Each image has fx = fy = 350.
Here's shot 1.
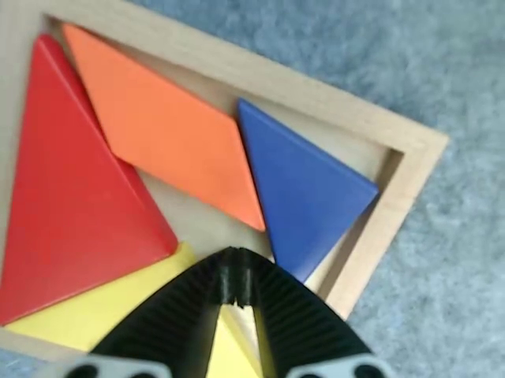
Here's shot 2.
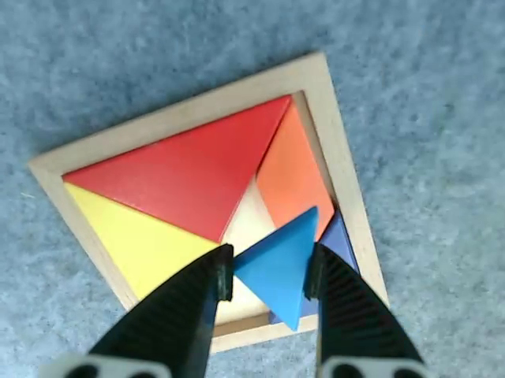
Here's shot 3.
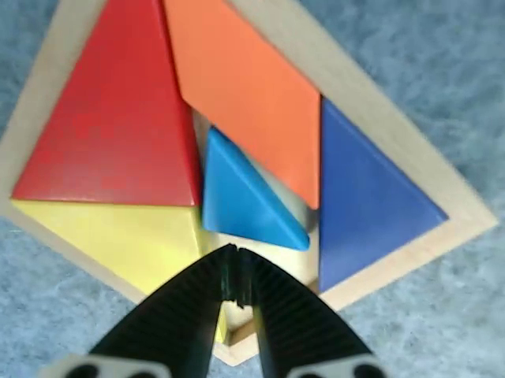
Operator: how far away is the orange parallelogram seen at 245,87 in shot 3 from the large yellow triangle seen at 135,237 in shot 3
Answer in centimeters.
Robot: 6.7
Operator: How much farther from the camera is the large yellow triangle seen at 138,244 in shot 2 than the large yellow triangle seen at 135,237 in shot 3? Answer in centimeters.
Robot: 3.2
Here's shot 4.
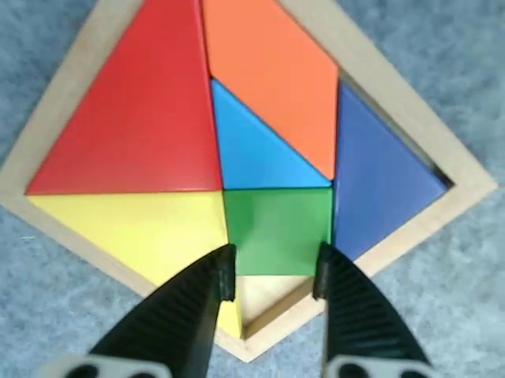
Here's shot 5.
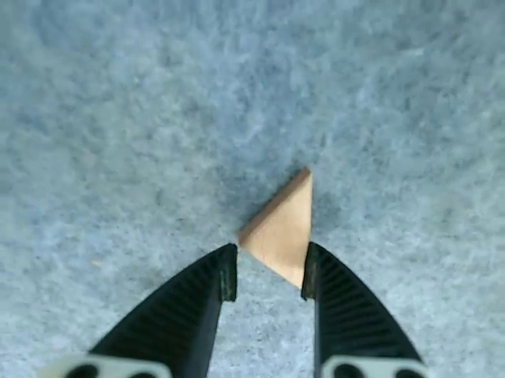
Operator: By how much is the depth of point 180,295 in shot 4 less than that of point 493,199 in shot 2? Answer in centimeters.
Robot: 5.5
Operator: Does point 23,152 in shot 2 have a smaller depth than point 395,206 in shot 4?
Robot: no
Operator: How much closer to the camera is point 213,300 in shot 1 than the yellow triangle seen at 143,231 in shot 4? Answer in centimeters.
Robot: 2.6
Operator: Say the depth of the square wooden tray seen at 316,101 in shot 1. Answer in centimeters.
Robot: 9.7
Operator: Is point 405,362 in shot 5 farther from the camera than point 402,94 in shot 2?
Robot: no
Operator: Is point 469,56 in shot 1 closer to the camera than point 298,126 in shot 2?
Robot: yes
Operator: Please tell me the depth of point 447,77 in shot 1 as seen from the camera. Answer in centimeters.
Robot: 10.2
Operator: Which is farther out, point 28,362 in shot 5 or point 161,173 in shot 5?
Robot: point 28,362 in shot 5
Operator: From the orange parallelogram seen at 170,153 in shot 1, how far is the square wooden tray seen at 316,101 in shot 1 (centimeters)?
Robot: 4.3
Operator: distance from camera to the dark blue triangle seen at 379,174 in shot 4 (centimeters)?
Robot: 11.1
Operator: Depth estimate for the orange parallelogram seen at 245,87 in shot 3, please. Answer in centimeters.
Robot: 9.0
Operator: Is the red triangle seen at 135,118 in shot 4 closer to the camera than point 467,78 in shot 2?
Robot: yes
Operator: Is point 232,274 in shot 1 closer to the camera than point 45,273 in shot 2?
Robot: yes
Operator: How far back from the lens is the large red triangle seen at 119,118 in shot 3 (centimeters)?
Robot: 9.9
